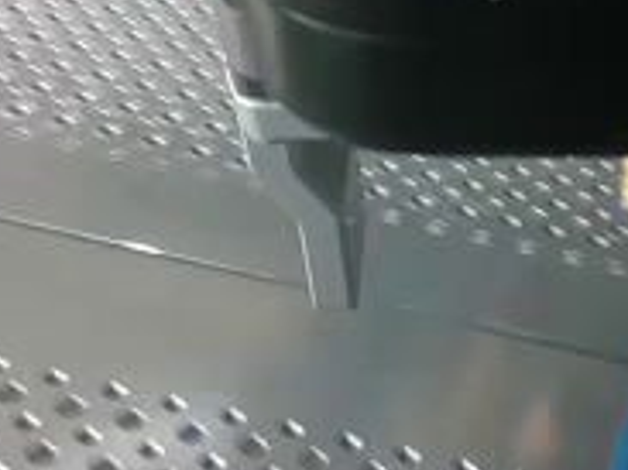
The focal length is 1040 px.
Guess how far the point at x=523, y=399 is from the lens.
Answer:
370 millimetres
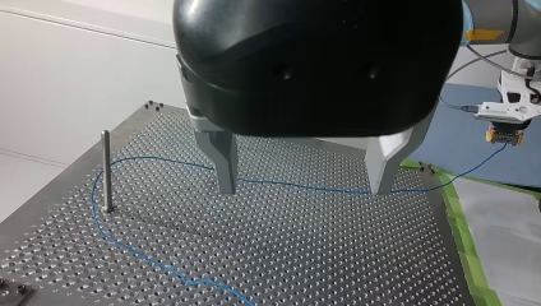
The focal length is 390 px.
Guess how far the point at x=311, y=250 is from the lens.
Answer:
696 millimetres
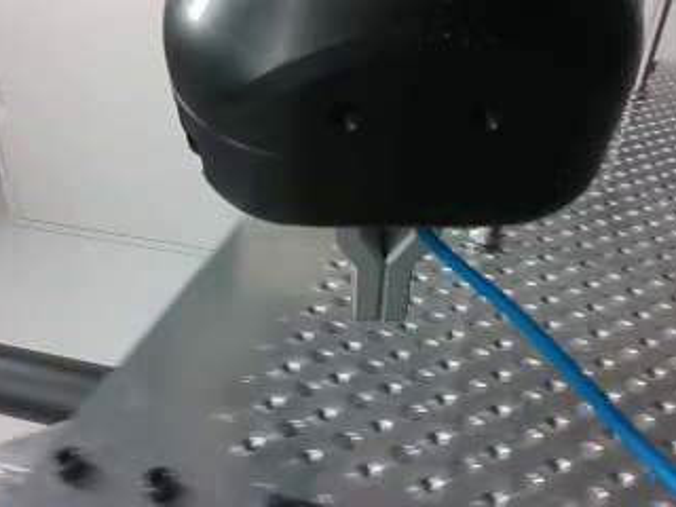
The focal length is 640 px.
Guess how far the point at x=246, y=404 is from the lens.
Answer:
227 millimetres
